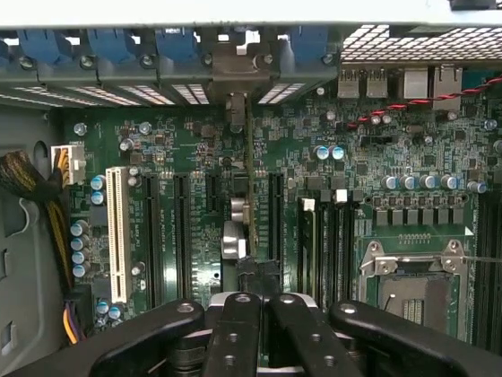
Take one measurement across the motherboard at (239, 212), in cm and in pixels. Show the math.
Physical size ≈ 27.5 cm
Edge pixels: (69, 213), (478, 211)
Apparent size = √((478 - 69)² + (213 - 211)²) = 409 px
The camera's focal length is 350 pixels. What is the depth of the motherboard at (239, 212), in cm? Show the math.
Depth = focal length · physical size / apparent size = 350 · 27.5 / 409 = 23.5 cm
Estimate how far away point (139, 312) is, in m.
0.236
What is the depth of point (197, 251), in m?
0.235
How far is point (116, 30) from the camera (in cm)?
10.4
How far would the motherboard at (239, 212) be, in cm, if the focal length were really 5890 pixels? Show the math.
Depth = focal length · physical size / apparent size = 5890 · 27.5 / 409 = 396.0 cm
